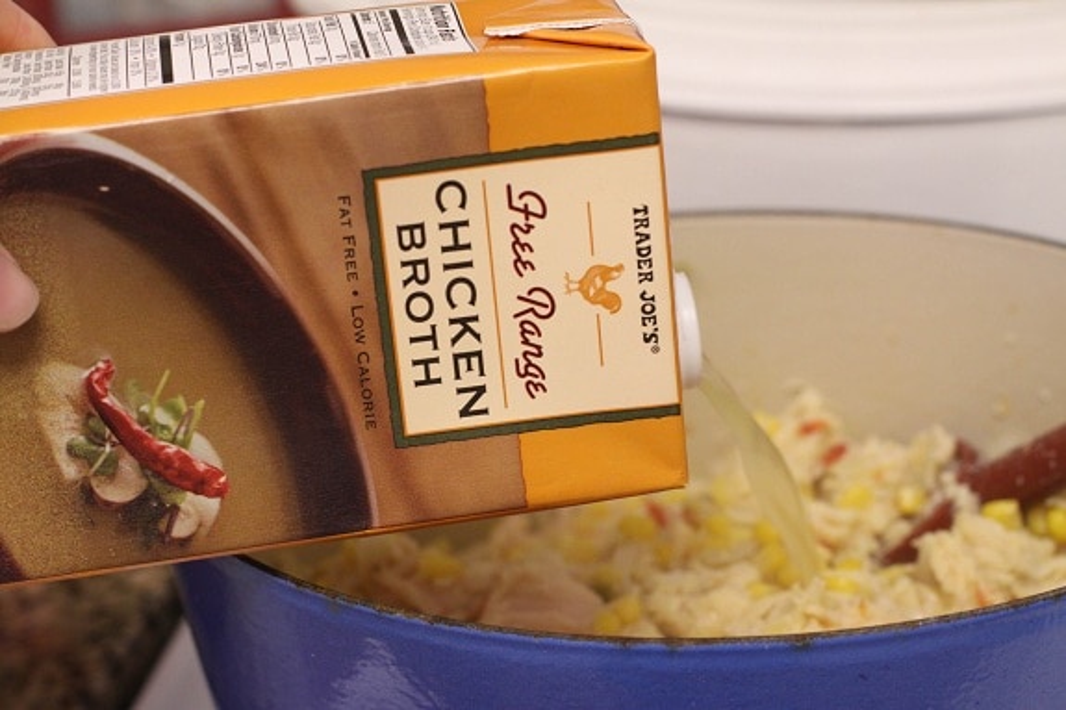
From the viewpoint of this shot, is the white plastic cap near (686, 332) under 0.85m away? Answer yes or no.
yes

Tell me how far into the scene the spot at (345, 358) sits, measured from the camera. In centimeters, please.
43.6cm

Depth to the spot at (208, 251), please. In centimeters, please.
42.5cm

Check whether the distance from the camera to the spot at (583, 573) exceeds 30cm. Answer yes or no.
yes

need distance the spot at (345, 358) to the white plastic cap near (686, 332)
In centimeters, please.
7.7cm

